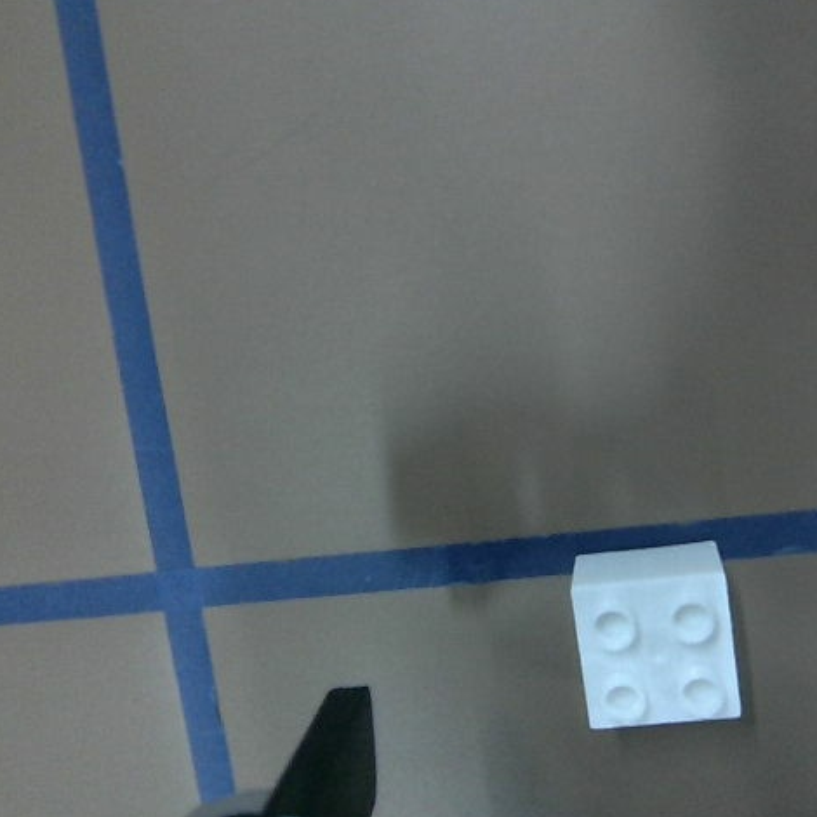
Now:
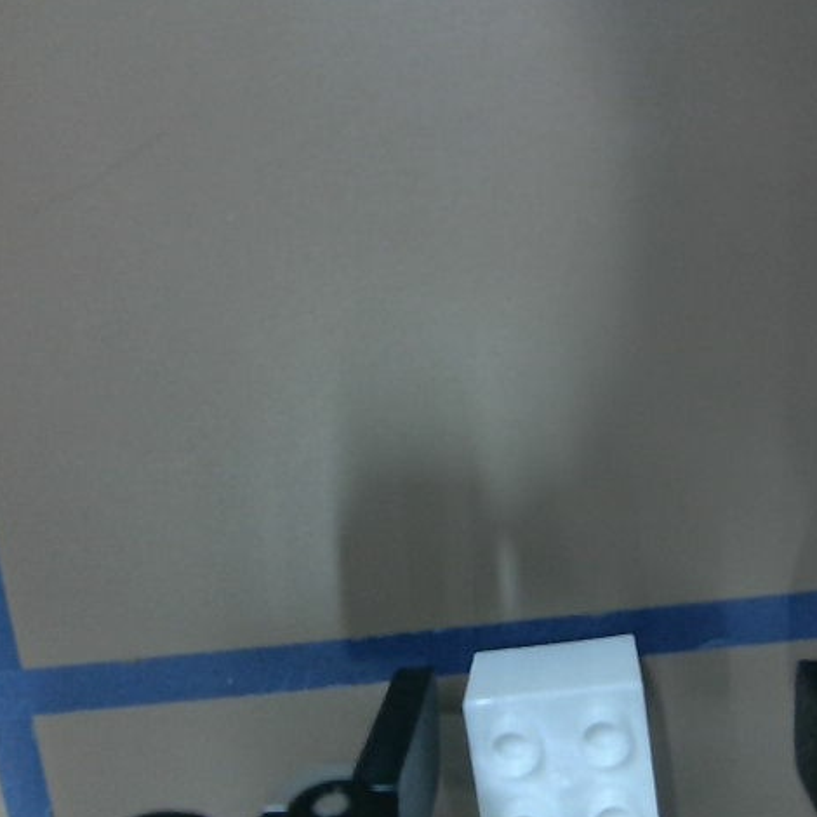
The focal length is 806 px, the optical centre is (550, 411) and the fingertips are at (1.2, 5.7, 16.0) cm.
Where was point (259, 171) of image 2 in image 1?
[396, 141]
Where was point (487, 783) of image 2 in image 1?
[590, 656]
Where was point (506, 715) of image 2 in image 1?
[608, 597]
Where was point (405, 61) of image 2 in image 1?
[521, 45]
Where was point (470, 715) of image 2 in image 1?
[576, 597]
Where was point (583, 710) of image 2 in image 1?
[674, 594]
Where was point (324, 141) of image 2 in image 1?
[450, 115]
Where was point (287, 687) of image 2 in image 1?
[416, 584]
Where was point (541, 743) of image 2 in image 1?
[637, 623]
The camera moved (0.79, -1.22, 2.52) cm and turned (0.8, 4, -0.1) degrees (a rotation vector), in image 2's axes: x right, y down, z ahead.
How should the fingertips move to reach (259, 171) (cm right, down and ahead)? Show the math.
Match in image 1: (396, 141)
Lens distortion: small
Corrected for the turn = (396, 141) rotated by (-0.8, -4, 0.1) degrees = (338, 149)
Parallax in x = 338 − 259 = 79 px
Pixels from centre = 338 − 550 = -212 px
Depth = (focal length × move right − pixels from centre × move ahead) ÷ parallax = (806 × 0.79 − (-212) × 2.52) ÷ 79 = (636.74 − (-534.24)) ÷ 79 = 1170.98 ÷ 79 = 14.8 cm
Right of the camera = (x − centre x) × depth ÷ focal length = (259 − 550) × 14.8 ÷ 806 = -5.3 cm
Down from the camera = (y − centre y) × depth ÷ focal length = (171 − 411) × 14.8 ÷ 806 = -4.4 cm
From the fingertips = (right, down, depth) − fingertips = (-5.3, -4.4, 14.8) − (1.2, 5.7, 16.0) = (-6.5, -10.1, -1.2) cm
Between the fingers? no
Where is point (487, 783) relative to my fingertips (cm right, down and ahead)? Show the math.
Match in image 1: (590, 656)
Lens distortion: small
Corrected for the turn = (590, 656) rotated by (-0.8, -4, 0.1) degrees = (533, 668)
Parallax in y = 668 − 783 = -115 px
Pixels from centre = 668 − 411 = 257 px
Depth = (focal length × move down − pixels from centre × move ahead) ÷ parallax = (806 × (-1.22) − 257 × 2.52) ÷ (-115) = (-983.32 − 647.64) ÷ (-115) = -1630.96 ÷ (-115) = 14.2 cm
Right of the camera = (x − centre x) × depth ÷ focal length = (487 − 550) × 14.2 ÷ 806 = -1.1 cm
Down from the camera = (y − centre y) × depth ÷ focal length = (783 − 411) × 14.2 ÷ 806 = 6.6 cm
From the fingertips = (right, down, depth) − fingertips = (-1.1, 6.6, 14.2) − (1.2, 5.7, 16.0) = (-2.3, 0.9, -1.8) cm
Between the fingers? maybe
